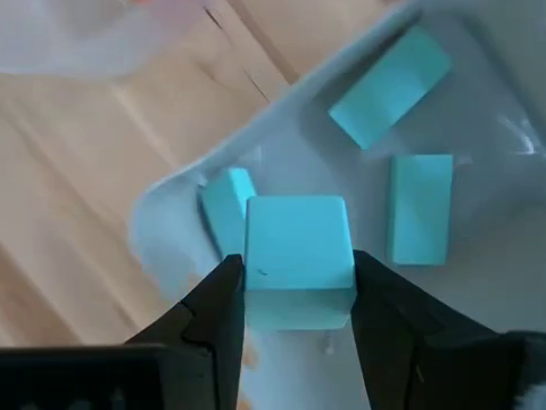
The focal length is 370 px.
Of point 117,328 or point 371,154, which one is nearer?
point 371,154

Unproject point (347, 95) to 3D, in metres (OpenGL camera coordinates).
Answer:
(0.039, 0.058, -0.196)

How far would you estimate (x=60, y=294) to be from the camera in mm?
253

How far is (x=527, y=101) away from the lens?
19.7cm

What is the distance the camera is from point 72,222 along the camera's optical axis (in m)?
0.243

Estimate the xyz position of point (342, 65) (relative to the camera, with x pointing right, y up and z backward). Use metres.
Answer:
(0.038, 0.077, -0.204)

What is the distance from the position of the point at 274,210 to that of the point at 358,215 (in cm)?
12.5

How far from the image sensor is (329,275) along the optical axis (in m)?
0.094

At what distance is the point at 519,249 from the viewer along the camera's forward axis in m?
0.215

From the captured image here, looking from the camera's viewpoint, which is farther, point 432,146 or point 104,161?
point 104,161

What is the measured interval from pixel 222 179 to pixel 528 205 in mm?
172

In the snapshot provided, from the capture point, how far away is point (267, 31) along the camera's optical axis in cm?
21.2

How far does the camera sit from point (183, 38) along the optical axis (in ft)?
0.713

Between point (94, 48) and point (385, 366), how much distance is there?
0.238 meters

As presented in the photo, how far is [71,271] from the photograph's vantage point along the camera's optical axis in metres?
0.249

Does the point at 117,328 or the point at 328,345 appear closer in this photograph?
the point at 328,345

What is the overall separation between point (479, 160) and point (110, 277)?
242mm

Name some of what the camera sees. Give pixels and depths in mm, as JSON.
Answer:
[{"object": "light blue cube", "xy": [297, 256], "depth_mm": 98}]
